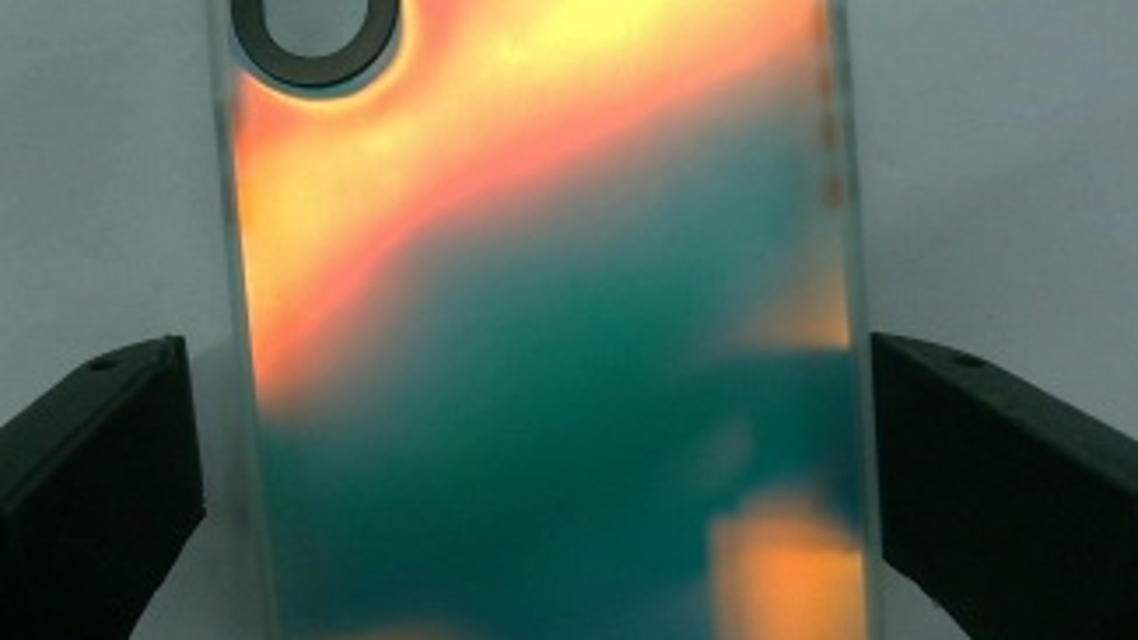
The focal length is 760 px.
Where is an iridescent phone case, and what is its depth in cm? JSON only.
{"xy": [540, 183], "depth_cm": 8.7}
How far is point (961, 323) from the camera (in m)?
0.12
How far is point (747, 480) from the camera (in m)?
0.09
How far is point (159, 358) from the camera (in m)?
0.09
